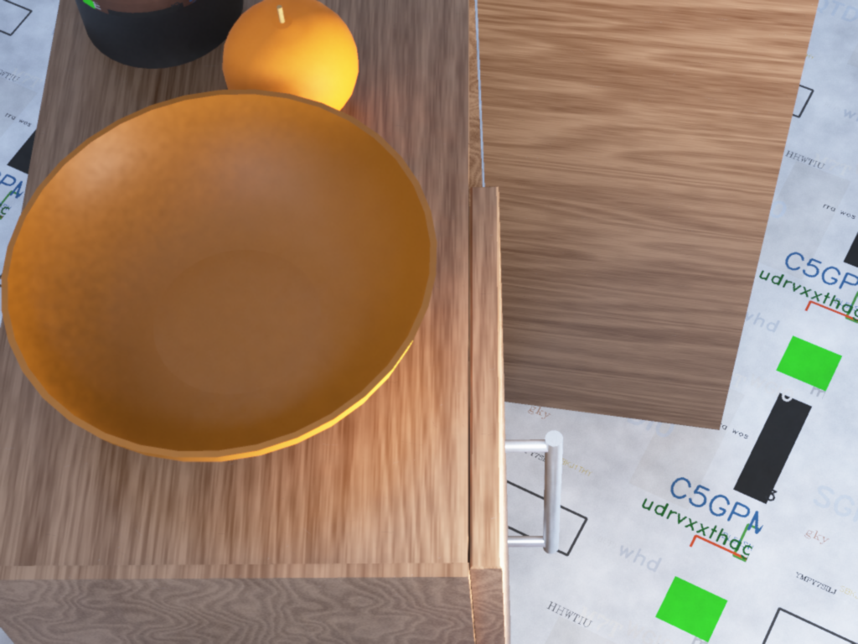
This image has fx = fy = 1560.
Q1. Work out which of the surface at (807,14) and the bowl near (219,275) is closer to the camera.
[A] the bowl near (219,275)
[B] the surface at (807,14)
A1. [A] the bowl near (219,275)

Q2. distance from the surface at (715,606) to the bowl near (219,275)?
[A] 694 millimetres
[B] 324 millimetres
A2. [A] 694 millimetres

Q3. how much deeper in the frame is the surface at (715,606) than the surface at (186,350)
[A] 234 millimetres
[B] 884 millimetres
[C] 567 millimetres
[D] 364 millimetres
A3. [C] 567 millimetres

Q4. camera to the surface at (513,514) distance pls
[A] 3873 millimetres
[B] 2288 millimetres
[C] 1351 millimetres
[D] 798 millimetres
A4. [C] 1351 millimetres

